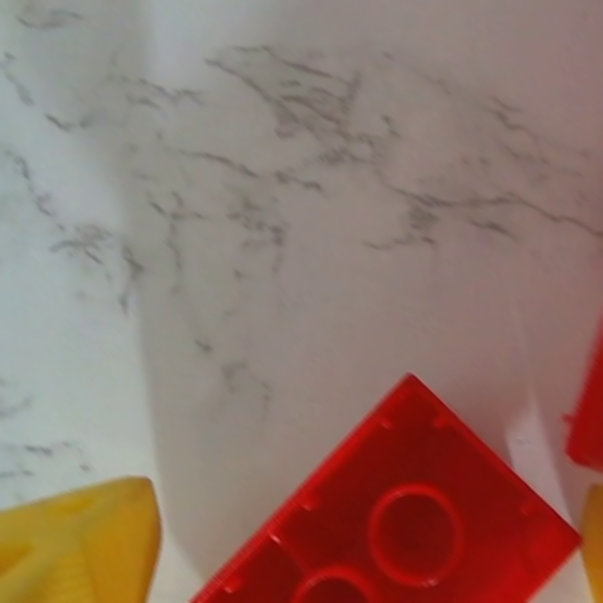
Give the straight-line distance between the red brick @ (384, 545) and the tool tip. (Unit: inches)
0.5 inches
